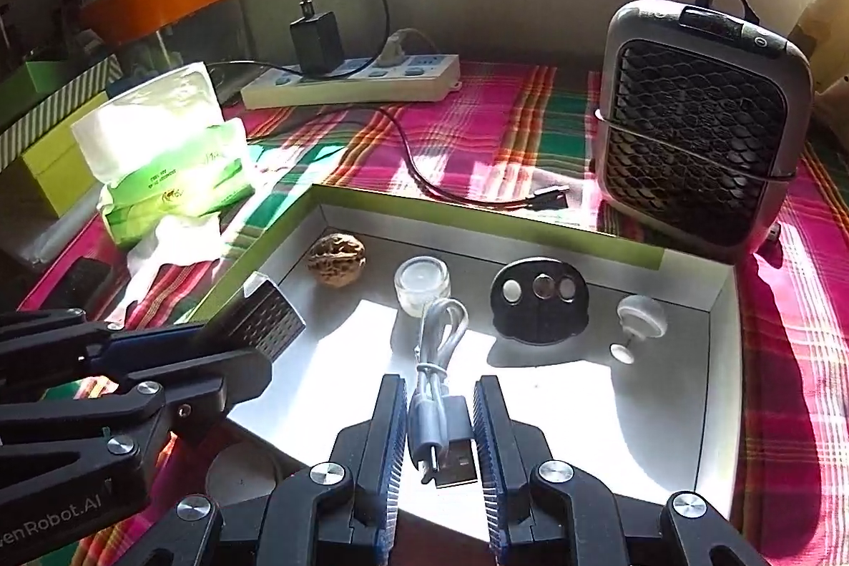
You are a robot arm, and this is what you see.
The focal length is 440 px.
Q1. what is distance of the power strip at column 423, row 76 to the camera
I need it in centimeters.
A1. Approx. 38.8 centimeters

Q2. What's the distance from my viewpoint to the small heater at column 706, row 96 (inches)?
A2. Approx. 6.6 inches

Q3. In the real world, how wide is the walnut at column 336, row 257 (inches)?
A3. Approx. 1.2 inches

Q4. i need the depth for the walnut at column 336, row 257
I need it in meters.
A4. Approx. 0.224 meters

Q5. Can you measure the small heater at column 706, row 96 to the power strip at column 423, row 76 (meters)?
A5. Approx. 0.281 meters

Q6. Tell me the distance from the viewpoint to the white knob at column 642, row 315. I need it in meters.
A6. Approx. 0.178 meters

